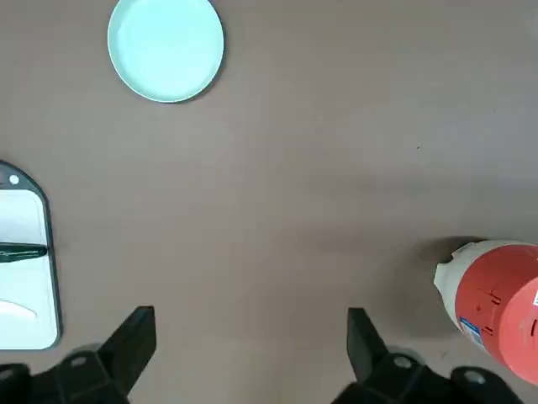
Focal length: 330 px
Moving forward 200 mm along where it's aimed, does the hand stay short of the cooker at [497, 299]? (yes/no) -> Yes
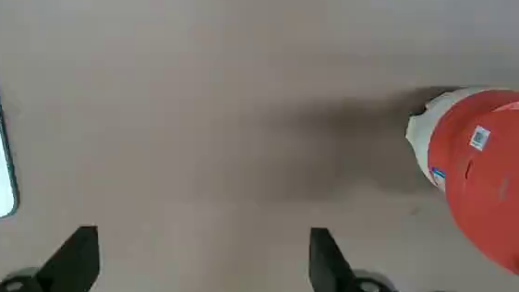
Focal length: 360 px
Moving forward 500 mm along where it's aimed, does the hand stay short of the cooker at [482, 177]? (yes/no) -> No
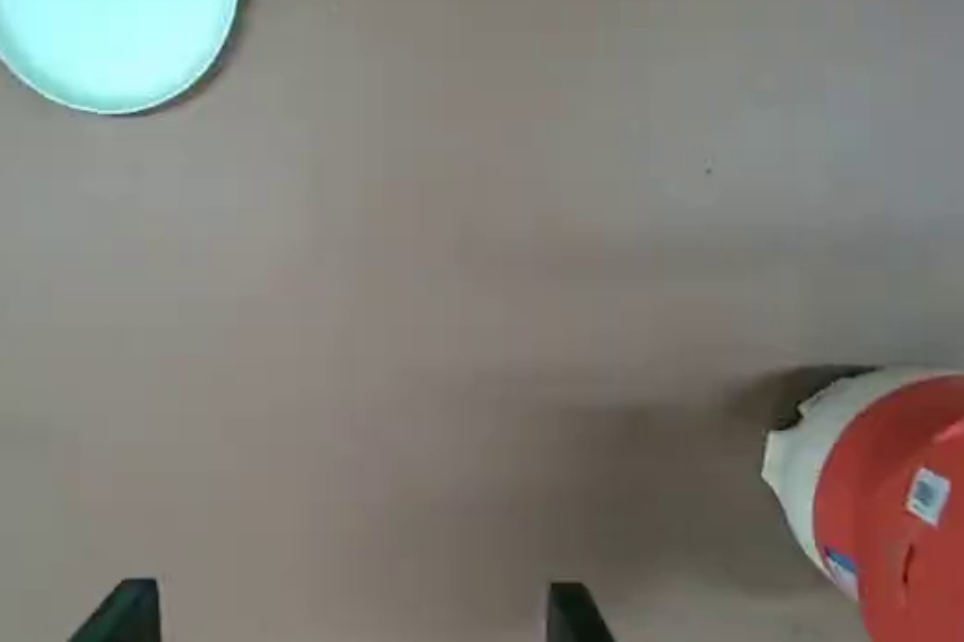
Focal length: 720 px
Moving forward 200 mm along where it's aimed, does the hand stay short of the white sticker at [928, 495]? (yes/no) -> Yes
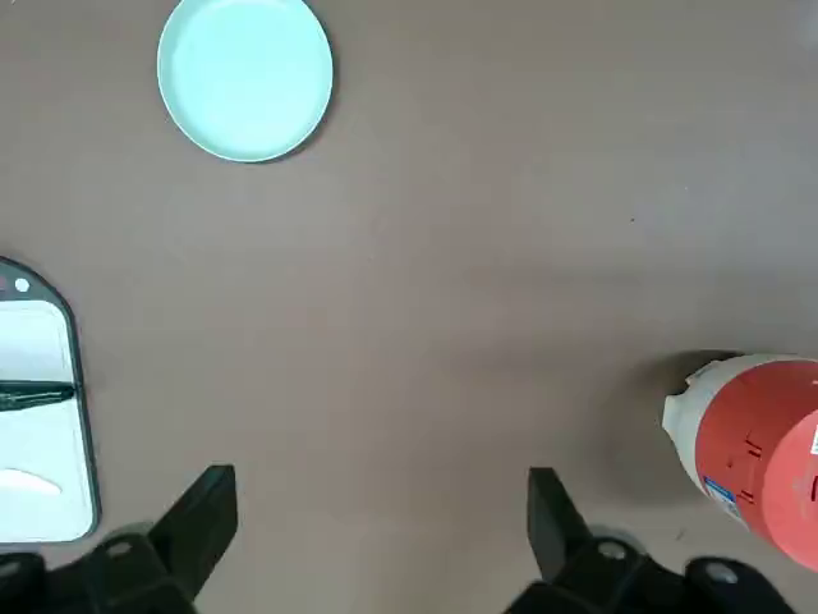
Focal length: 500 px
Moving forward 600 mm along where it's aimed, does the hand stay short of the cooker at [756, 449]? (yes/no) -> No
